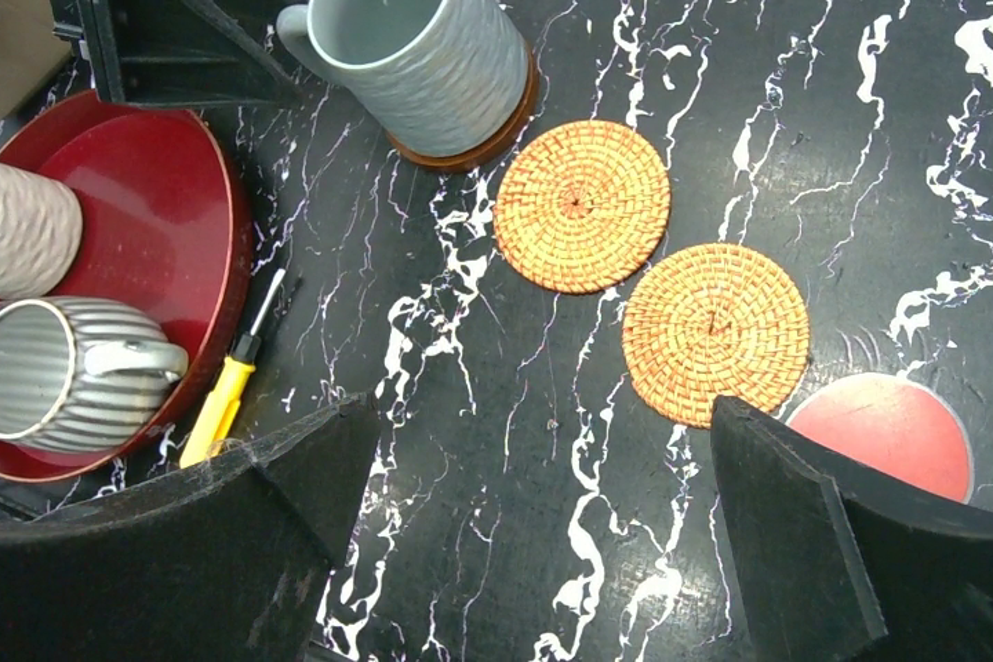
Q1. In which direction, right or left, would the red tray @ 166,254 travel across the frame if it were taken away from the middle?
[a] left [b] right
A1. [a]

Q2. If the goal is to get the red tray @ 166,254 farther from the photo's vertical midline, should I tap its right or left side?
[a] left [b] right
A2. [b]

